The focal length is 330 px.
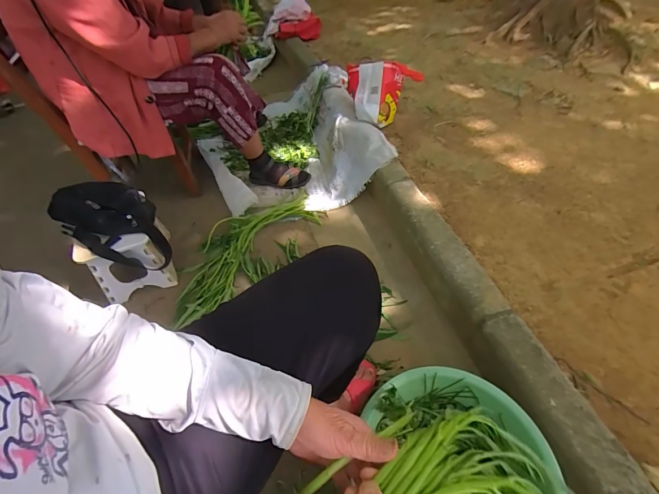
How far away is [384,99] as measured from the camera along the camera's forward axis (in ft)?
3.970

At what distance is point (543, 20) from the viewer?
70.05 inches

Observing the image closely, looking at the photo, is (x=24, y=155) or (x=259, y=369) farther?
(x=24, y=155)

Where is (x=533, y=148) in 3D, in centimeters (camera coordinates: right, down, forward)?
(76.3, -36.8, 122.7)

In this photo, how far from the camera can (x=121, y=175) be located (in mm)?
1160

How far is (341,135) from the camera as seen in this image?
1.261m

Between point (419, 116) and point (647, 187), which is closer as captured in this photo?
point (647, 187)

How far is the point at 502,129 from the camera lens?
1310 mm

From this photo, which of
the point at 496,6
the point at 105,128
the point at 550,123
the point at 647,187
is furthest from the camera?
the point at 496,6

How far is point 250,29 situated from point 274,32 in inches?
44.64

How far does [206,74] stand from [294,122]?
22.26 inches

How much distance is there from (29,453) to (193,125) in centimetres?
149.8

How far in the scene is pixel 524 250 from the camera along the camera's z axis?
3.021 feet

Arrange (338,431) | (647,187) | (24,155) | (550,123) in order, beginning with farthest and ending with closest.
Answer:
1. (24,155)
2. (550,123)
3. (647,187)
4. (338,431)

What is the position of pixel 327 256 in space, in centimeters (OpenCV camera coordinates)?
(-0.3, 1.4, 47.8)

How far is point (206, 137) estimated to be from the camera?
1.504 meters

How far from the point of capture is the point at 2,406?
0.637 ft

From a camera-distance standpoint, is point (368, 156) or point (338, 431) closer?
point (338, 431)

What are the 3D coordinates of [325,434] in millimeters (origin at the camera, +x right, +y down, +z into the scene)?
(-4, 188, 329)

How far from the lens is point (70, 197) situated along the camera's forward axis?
2.694ft

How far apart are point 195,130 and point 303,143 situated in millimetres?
513

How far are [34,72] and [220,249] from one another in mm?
656

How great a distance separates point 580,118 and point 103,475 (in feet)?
5.757
